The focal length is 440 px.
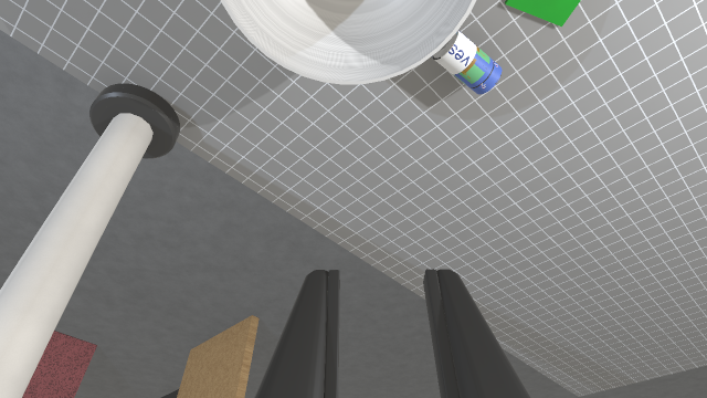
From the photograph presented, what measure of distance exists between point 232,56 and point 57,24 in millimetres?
164

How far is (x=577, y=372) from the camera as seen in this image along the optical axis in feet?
3.168

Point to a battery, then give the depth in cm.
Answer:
(468, 63), 40.2 cm

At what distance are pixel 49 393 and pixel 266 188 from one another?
2.389 meters

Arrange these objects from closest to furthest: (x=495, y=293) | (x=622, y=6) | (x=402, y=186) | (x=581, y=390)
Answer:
(x=622, y=6), (x=402, y=186), (x=495, y=293), (x=581, y=390)

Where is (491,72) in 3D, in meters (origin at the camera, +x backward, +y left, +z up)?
(-0.411, -0.129, 0.119)

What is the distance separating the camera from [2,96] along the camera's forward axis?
4.234 feet

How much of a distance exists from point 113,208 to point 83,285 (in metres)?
1.971

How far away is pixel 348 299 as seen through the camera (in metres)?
2.071

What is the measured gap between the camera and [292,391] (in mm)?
72

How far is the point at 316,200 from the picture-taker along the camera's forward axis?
1.918 ft

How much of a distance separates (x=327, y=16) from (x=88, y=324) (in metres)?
2.498

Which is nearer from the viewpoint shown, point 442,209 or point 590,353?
point 442,209

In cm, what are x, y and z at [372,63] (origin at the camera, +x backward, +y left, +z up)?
(-36.9, -1.6, 11.4)

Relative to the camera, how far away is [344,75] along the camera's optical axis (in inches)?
14.32

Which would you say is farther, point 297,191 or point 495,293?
point 495,293

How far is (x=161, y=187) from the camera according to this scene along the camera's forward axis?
61.12 inches

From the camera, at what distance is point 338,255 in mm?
1826
